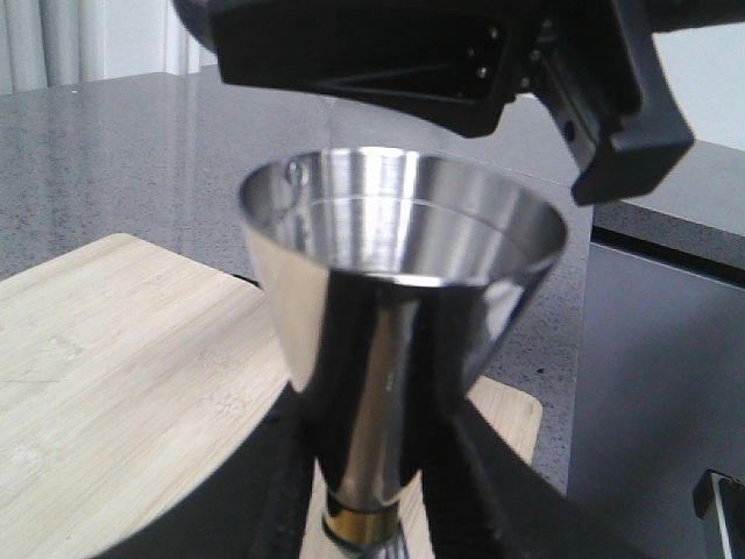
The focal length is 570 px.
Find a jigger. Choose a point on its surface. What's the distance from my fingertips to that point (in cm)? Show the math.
Where the fingertips would meet: pixel (371, 419), depth ≈ 11.6 cm
Jigger: pixel (399, 261), depth ≈ 10.2 cm
Forward = object depth − fingertip depth = 10.2 − 11.6 = -1.4 cm
Right of the fingertips ≈ 0.5 cm
Down from the fingertips ≈ -3.2 cm
Distance = √(forward² + right² + down²) = √((-1.4)² + 0.5² + (-3.2)²) = 3.5 cm
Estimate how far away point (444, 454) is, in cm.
9.4
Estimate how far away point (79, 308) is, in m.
0.296
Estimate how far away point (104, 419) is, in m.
0.236
